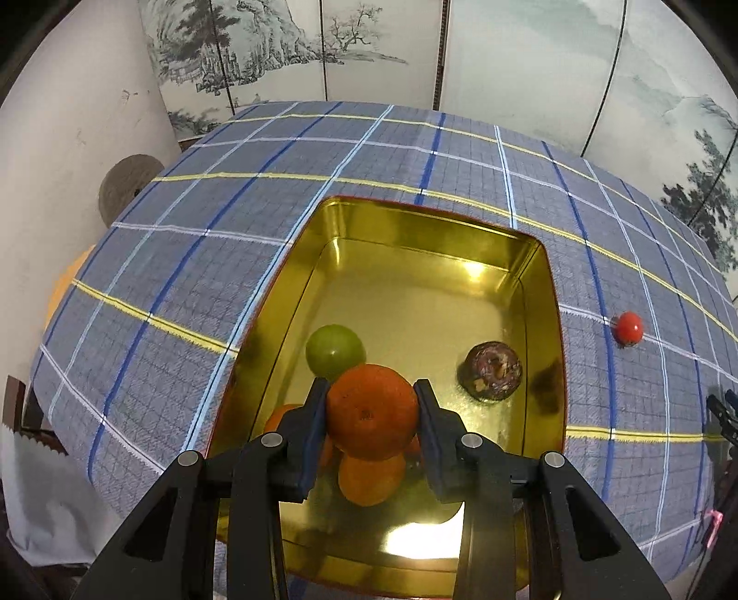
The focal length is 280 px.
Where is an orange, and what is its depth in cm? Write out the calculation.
Position in the image: (372, 405)
Endpoints: (326, 412), (418, 412)
Size in pixels = 418 - 326 = 92 px
Actual size ~ 3.3 cm
Depth = focal length * actual size / size in pixels = 280 * 3.3 / 92 = 10.0 cm
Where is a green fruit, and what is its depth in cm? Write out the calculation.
Position in the image: (334, 349)
Endpoints: (308, 365), (357, 335)
Size in pixels = sqrt((357 - 308)**2 + (365 - 335)**2) = 57 px
Actual size ~ 3.3 cm
Depth = focal length * actual size / size in pixels = 280 * 3.3 / 57 = 16.2 cm
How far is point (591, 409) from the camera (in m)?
0.162
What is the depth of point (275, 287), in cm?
16.1
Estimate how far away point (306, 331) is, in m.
0.197
